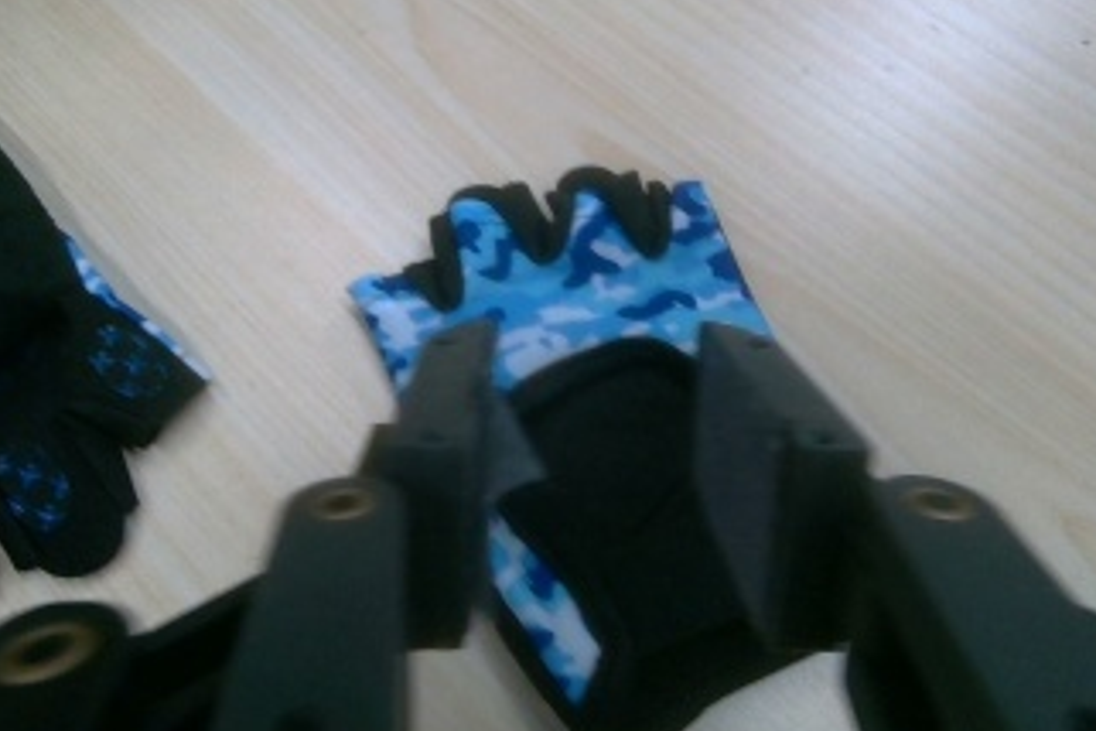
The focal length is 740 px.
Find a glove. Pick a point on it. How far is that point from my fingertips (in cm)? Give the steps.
Where the fingertips would meet: at (582, 388), depth ≈ 11.2 cm
Glove: at (599, 281), depth ≈ 17.2 cm
Ahead = object depth - fingertip depth = 17.2 - 11.2 = 6.0 cm
Right of the fingertips ≈ 0.9 cm
Down from the fingertips ≈ -2.0 cm
Distance = √(ahead² + right² + down²) = √(6.0² + 0.9² + (-2.0)²) = 6.4 cm
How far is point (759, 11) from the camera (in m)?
0.226
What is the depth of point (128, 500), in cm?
15.4
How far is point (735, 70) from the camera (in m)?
0.216
